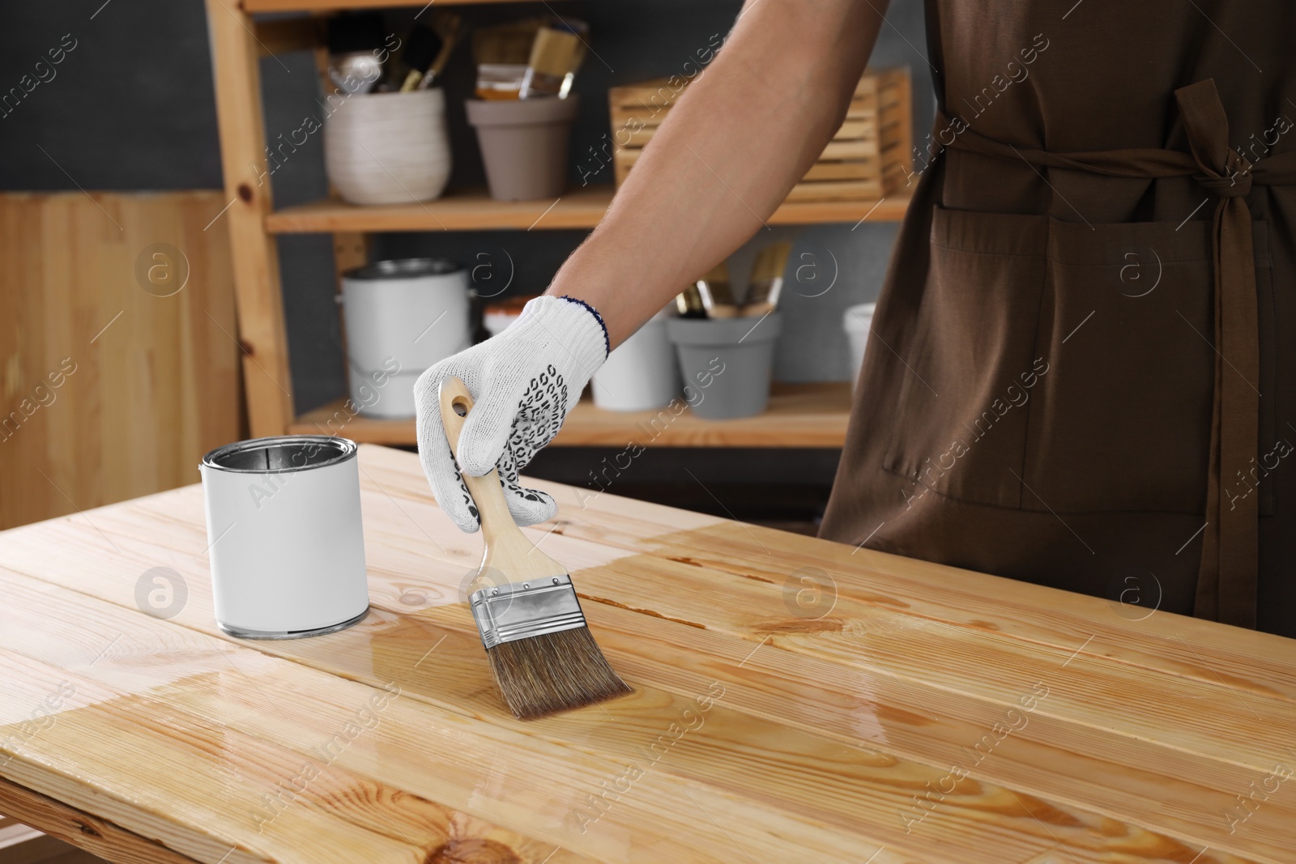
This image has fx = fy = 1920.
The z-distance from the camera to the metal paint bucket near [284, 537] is 111.7 cm.
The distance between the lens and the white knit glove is 115.4 cm.
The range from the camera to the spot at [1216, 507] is 119.9 cm.
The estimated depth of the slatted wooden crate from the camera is 193.7 cm.
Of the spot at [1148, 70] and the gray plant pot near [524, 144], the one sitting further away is the gray plant pot near [524, 144].
